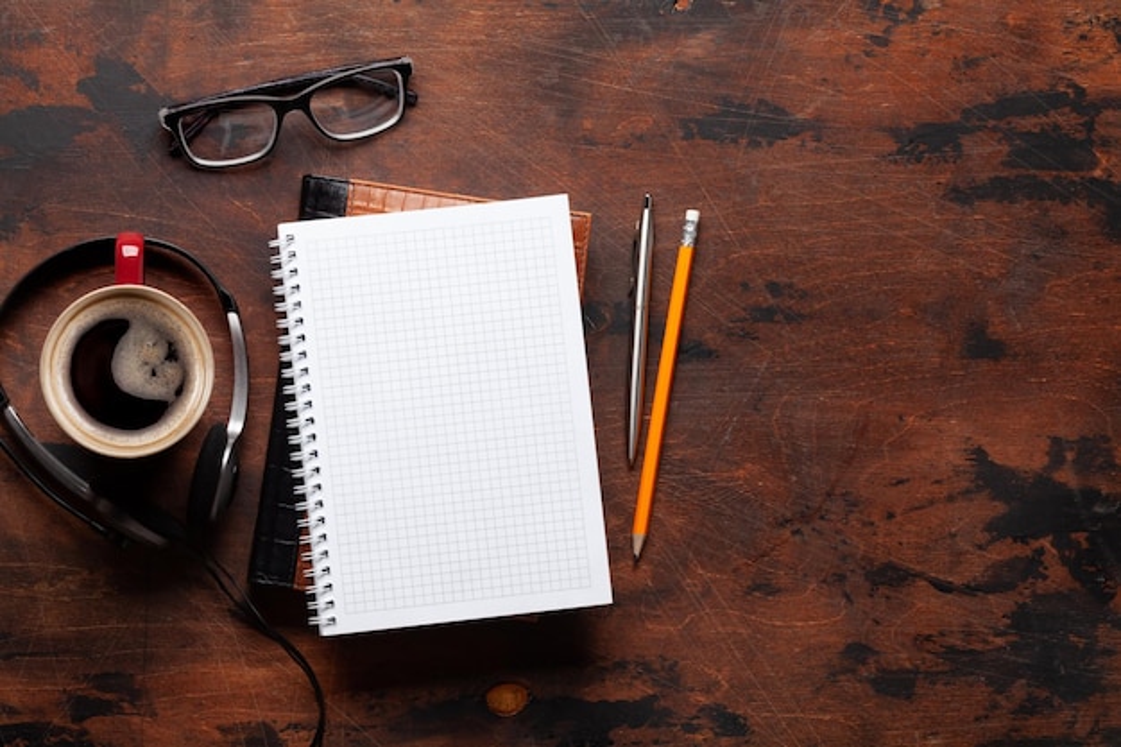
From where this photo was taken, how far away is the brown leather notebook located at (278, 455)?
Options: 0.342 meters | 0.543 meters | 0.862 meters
0.862 meters

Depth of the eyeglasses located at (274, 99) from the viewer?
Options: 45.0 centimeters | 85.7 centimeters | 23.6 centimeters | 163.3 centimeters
85.7 centimeters

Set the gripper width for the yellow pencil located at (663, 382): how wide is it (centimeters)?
0.7 centimeters

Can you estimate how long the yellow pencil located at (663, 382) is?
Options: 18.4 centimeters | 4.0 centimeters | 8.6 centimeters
18.4 centimeters

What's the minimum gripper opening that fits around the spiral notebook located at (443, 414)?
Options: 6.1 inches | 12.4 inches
6.1 inches

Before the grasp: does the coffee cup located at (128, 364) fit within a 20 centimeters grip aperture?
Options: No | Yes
Yes

